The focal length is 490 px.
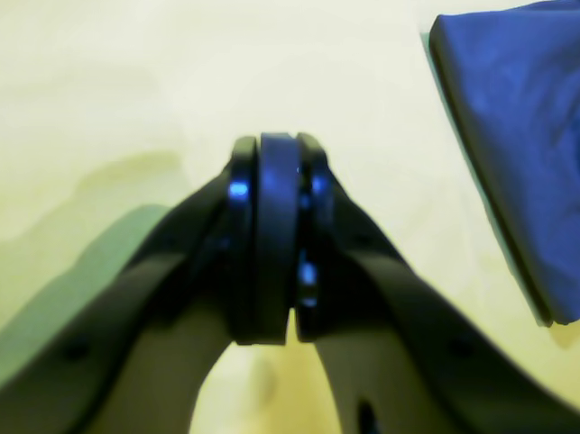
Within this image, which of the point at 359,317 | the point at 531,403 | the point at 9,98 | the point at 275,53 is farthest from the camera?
the point at 275,53

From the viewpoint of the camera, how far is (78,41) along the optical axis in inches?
5.98

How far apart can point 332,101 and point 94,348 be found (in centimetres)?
16.0

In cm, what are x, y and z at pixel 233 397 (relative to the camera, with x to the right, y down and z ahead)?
(-1.8, 5.6, 15.4)

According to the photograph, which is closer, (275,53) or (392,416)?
(392,416)

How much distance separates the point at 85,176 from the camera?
0.475 feet

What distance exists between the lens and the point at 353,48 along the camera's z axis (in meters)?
0.216

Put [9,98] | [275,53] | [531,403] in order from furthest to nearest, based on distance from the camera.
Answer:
[275,53]
[9,98]
[531,403]

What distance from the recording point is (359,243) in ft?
0.290

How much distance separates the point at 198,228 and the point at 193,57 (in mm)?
102

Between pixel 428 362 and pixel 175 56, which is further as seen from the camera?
pixel 175 56

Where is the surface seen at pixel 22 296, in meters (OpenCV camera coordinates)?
(-0.072, 0.022, 0.130)

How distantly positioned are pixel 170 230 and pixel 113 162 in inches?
2.69

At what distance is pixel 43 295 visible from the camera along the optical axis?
0.132 m

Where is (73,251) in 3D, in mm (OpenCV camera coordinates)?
(-62, 10, 139)

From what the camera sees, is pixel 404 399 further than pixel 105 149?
No

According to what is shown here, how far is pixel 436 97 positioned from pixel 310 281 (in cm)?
16.9

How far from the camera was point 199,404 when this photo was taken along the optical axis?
0.148 meters

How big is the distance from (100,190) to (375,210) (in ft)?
0.354

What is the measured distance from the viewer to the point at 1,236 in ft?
0.426

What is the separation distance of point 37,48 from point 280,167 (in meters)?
0.097

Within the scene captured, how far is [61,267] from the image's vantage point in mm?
136

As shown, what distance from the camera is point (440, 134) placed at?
0.235m
